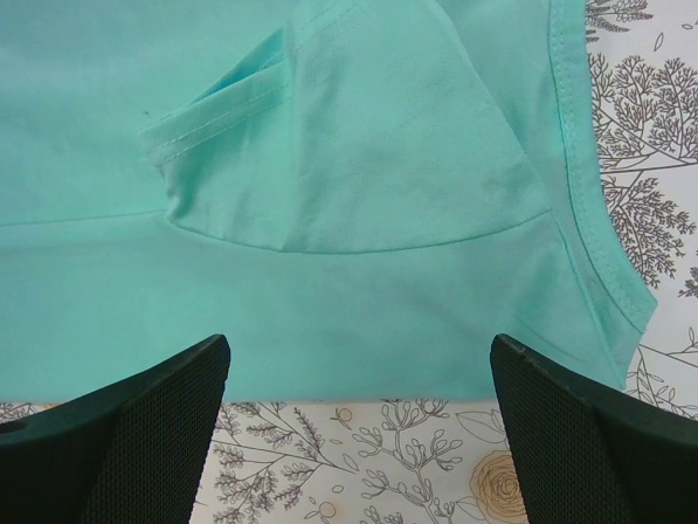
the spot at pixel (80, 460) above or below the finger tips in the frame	below
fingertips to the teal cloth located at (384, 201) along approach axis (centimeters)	9
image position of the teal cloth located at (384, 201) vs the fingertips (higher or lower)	higher
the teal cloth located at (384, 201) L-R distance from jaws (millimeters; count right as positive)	11
